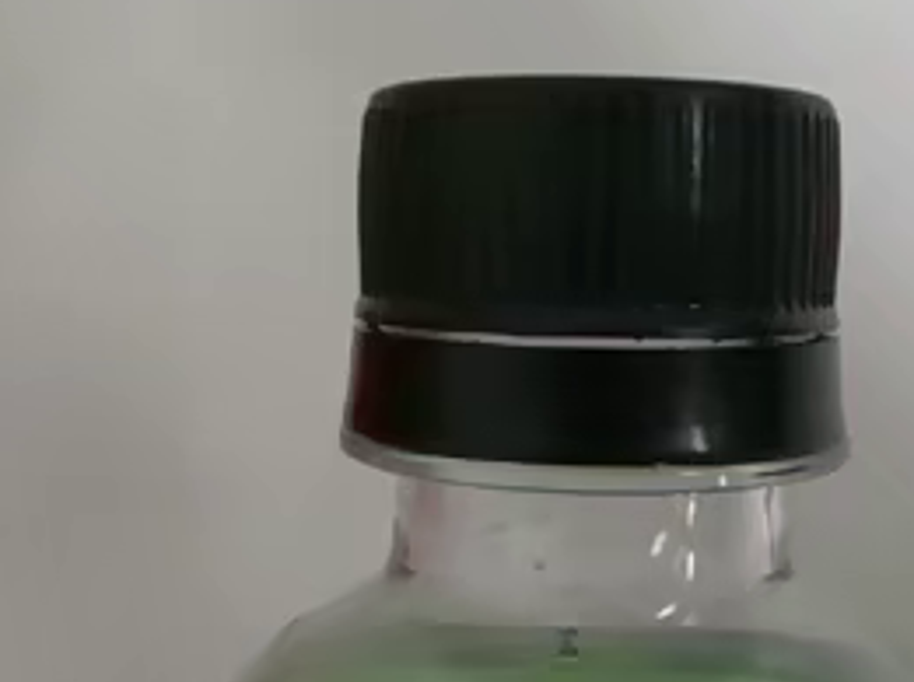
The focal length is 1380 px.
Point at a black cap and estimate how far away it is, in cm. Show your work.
Pixel: (506, 271)
Endpoints: (594, 468), (603, 80)
Size in the image = sqrt((603 - 594)**2 + (468 - 80)**2) = 388 px
True size ~ 2.8 cm
Distance = focal length * true size / size in the image = 1380 * 2.8 / 388 = 10.0 cm
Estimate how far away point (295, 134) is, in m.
0.154
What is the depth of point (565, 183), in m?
0.099
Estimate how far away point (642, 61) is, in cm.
14.8
